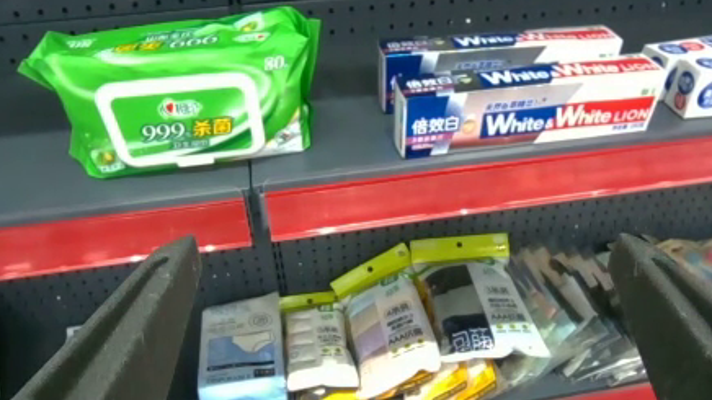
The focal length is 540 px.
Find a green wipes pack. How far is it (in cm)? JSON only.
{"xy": [175, 90], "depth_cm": 38.3}
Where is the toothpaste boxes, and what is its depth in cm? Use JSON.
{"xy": [542, 118], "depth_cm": 43.3}
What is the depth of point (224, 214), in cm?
41.6
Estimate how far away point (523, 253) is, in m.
0.84
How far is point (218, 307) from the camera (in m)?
0.80
